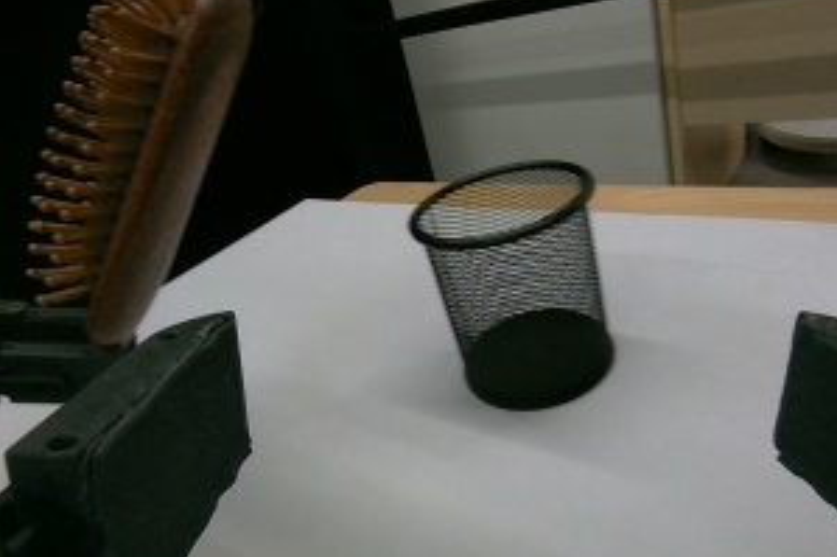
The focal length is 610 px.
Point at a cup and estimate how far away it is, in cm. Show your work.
Position in the image: (558, 345)
Opposite edges: (496, 168), (526, 410)
Size in the image = √((526 − 496)² + (410 − 168)²) = 244 px
Actual size ≈ 12.7 cm
Distance = focal length × actual size / size in the image = 610 × 12.7 / 244 = 31.8 cm
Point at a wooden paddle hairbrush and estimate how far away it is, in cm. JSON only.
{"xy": [166, 40], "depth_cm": 18.5}
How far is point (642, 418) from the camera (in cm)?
27.9
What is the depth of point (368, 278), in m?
0.48
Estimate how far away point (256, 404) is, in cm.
37.0
